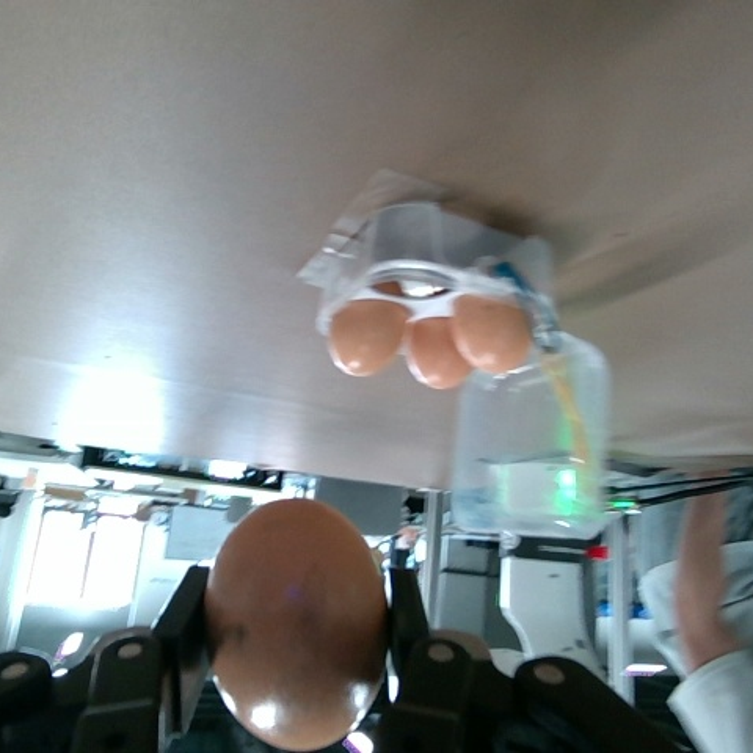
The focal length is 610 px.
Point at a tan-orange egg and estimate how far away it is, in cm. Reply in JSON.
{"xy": [491, 333], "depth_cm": 28.1}
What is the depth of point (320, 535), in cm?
14.1
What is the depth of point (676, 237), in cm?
27.3
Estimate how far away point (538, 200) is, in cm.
25.8
